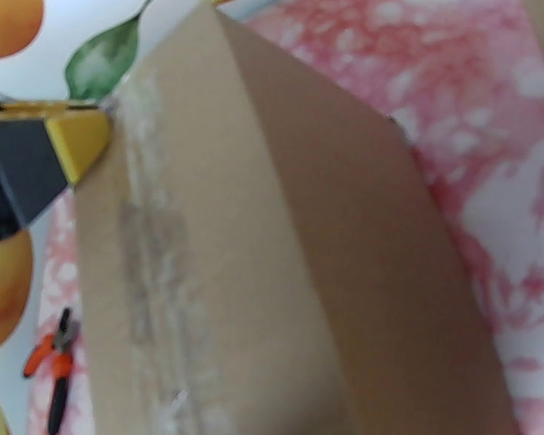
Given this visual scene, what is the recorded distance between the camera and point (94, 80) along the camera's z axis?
62.9 centimetres

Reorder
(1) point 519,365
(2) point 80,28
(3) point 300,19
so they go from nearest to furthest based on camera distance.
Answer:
(1) point 519,365, (3) point 300,19, (2) point 80,28

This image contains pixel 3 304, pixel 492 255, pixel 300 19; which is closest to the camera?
pixel 492 255

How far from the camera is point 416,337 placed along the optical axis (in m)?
0.181

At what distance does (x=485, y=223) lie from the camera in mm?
275

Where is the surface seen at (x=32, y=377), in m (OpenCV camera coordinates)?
(-0.311, 0.214, 0.580)

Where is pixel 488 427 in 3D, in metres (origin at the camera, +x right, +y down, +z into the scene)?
(0.105, 0.095, 0.198)

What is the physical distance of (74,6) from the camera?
1.564 feet

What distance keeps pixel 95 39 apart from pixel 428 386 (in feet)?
1.742

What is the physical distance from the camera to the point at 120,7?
1.594 ft

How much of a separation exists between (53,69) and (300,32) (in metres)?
0.367

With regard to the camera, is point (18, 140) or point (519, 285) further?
point (519, 285)

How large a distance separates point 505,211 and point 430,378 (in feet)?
0.451

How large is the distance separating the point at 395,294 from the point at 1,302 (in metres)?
0.650

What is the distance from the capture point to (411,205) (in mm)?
253

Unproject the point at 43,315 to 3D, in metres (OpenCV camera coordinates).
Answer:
(-0.296, 0.130, 0.597)

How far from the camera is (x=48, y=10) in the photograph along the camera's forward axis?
479mm

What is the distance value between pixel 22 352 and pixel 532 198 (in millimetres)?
696

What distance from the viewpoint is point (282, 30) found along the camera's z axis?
1.410ft

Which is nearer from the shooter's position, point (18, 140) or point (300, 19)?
point (18, 140)

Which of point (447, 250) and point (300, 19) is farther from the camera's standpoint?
point (300, 19)

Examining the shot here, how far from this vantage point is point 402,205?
9.47 inches

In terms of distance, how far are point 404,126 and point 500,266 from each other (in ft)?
0.384
